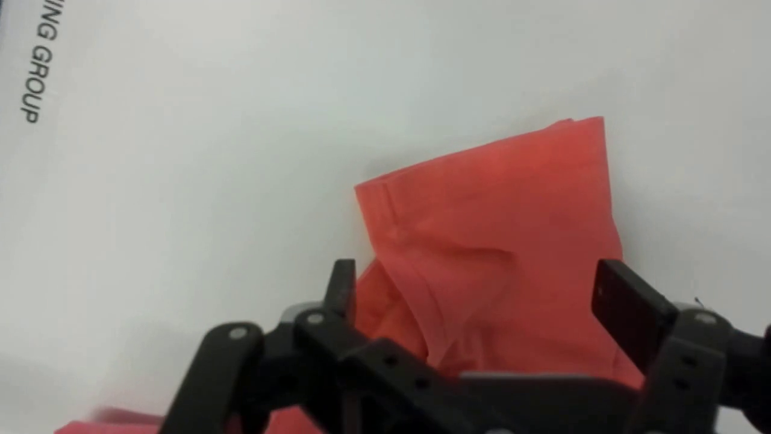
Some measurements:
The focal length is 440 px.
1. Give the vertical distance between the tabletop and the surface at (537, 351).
1 in.
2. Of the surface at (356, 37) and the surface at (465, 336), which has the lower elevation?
The surface at (356, 37).
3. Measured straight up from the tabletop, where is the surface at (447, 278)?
1 in.
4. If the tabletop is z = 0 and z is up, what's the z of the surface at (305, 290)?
0 in.
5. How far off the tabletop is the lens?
8 in.
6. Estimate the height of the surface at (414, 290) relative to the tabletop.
1 in.
